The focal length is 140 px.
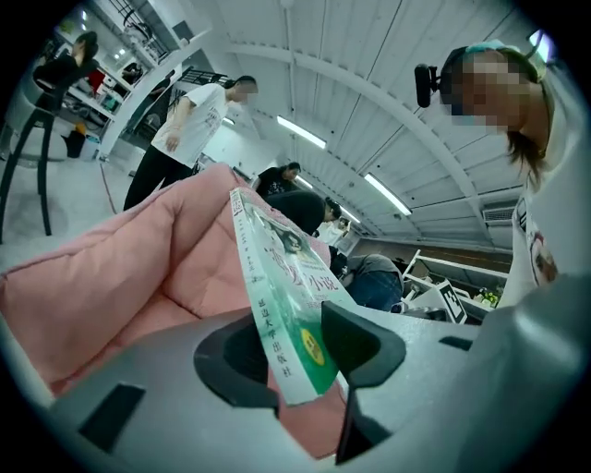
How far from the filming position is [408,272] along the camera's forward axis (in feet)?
7.24

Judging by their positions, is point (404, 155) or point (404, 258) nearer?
point (404, 155)

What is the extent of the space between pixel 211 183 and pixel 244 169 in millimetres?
4476

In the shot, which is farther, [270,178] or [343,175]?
[343,175]

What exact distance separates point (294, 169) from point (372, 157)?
183.2 cm

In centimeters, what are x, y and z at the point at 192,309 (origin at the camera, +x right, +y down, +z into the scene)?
(-31.2, 23.0, 33.6)

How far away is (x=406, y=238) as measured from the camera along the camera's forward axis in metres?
3.55

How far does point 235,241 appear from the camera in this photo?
50.1cm

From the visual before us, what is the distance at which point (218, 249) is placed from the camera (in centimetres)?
44.8

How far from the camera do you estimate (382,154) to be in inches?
83.60

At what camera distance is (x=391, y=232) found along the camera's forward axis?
180.01 inches

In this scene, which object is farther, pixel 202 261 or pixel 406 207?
pixel 406 207

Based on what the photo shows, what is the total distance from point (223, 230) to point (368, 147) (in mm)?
2870

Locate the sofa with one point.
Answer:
(112,269)

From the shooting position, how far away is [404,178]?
219.2 centimetres

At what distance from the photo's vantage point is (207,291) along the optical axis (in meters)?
0.39

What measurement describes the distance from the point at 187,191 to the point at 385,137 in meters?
2.68

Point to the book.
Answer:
[287,296]

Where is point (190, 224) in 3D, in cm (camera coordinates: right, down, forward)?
(-31.5, -2.6, 36.1)
